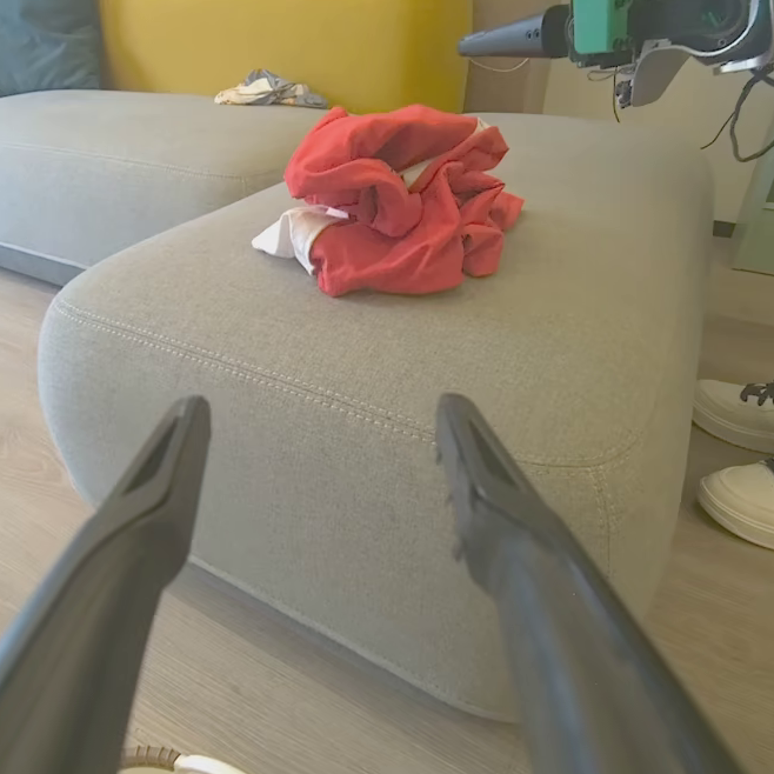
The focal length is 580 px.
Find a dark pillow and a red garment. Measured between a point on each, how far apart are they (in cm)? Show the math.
Dark pillow: at (37, 53), depth ≈ 152.5 cm
Red garment: at (418, 235), depth ≈ 43.8 cm
Offset in the image plane ≈ 111.9 cm
Depth offset = 152.5 − 43.8 = 108.7 cm
Distance = √(offset in the image plane² + depth offset²) = √(111.9² + 108.7²) = 156.0 cm
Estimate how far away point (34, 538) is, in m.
0.708
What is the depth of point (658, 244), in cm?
57.0
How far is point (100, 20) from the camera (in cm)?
152.7
